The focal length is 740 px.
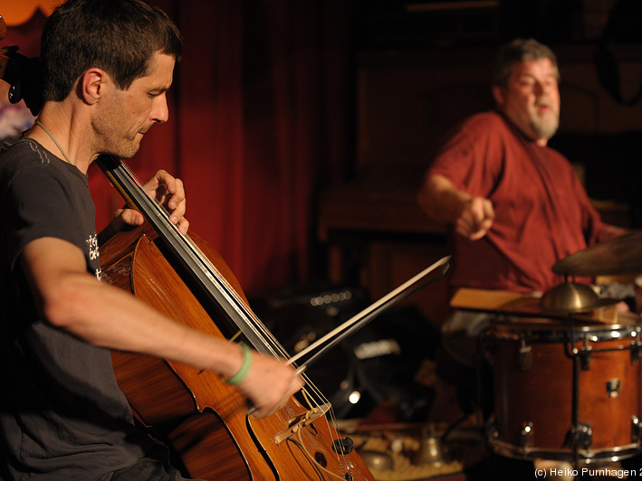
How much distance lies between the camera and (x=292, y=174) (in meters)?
4.29

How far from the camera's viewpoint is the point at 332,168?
181 inches

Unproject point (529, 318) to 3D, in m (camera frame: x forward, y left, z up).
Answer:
(2.35, -0.66, -0.25)

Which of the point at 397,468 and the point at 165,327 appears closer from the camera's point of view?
the point at 165,327

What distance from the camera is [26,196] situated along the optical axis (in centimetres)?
109

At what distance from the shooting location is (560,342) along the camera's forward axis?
2.28m

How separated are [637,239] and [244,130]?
235 cm

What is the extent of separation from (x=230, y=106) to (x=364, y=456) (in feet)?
6.27

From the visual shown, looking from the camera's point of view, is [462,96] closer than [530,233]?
No

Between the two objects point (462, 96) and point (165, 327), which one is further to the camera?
point (462, 96)

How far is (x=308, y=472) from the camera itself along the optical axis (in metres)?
1.37

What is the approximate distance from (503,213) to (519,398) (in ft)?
2.47

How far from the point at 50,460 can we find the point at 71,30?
709 mm

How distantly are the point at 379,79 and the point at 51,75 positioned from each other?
354cm

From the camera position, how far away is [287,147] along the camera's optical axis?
13.8 feet

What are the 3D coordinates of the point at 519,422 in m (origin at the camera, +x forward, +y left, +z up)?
(2.35, -0.62, -0.58)

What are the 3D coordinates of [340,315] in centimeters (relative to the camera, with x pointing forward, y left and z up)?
(354, -9, -36)

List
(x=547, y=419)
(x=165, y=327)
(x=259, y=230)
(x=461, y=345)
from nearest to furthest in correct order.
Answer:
1. (x=165, y=327)
2. (x=547, y=419)
3. (x=461, y=345)
4. (x=259, y=230)

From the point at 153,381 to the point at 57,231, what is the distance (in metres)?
0.42

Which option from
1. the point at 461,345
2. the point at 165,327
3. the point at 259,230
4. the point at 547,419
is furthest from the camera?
the point at 259,230

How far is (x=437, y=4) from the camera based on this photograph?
4404mm

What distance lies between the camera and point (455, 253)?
2.87 meters

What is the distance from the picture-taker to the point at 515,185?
2.83 metres
